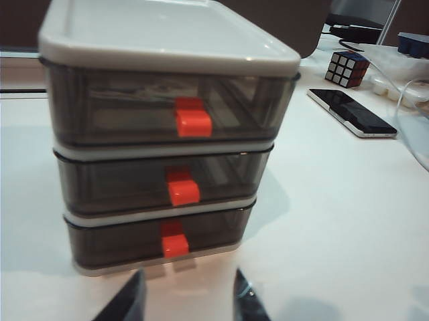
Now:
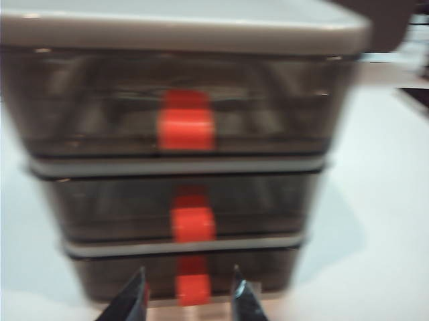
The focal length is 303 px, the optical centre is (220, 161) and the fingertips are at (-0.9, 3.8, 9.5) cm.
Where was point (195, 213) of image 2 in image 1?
[186, 184]
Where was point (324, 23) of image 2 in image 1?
[278, 57]
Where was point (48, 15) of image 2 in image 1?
[86, 46]
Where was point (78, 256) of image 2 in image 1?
[83, 226]
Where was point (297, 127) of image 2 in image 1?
[253, 121]
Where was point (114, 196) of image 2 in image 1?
[113, 177]
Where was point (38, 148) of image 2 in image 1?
[71, 138]
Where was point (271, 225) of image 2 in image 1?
[234, 191]
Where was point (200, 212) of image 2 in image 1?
[190, 183]
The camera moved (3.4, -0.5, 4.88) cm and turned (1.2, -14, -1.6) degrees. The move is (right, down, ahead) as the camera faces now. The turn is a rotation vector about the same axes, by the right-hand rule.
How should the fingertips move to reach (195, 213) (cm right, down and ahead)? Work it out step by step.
Same point in image 1: (186, 184)
Lens distortion: small
Corrected for the turn = (186, 184) rotated by (-1.2, 14, 1.6) degrees = (260, 191)
Disparity in x = 260 − 195 = 65 px
Pixels from centre = 260 − 220 = 40 px
Depth = (focal length × move right − pixels from centre × move ahead) ÷ disparity = (303 × 3.4 − 40 × 4.88) ÷ 65 = (1030.2 − 195.2) ÷ 65 = 835 ÷ 65 = 12.8 cm
Right of the camera = (x − centre x) × depth ÷ focal length = (195 − 220) × 12.8 ÷ 303 = -1.1 cm
Down from the camera = (y − centre y) × depth ÷ focal length = (213 − 161) × 12.8 ÷ 303 = 2.2 cm
Offset = (right, down, depth) − fingertips = (-1.1, 2.2, 12.8) − (-0.9, 3.8, 9.5) = (-0.2, -1.6, 3.3) cm
Would closing now pinch that exact spot? no
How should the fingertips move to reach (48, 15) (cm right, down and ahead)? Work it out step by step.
Same point in image 1: (86, 46)
Lens distortion: small
Corrected for the turn = (86, 46) rotated by (-1.2, 14, 1.6) degrees = (171, 59)
Disparity in x = 171 − 48 = 123 px
Pixels from centre = 171 − 220 = -49 px
Depth = (focal length × move right − pixels from centre × move ahead) ÷ disparity = (303 × 3.4 − (-49) × 4.88) ÷ 123 = (1030.2 − (-239.12)) ÷ 123 = 1269.32 ÷ 123 = 10.3 cm
Right of the camera = (x − centre x) × depth ÷ focal length = (48 − 220) × 10.3 ÷ 303 = -5.8 cm
Down from the camera = (y − centre y) × depth ÷ focal length = (15 − 161) × 10.3 ÷ 303 = -5.0 cm
Offset = (right, down, depth) − fingertips = (-5.8, -5.0, 10.3) − (-0.9, 3.8, 9.5) = (-4.9, -8.8, 0.8) cm
Would closing now pinch that exact spot? no
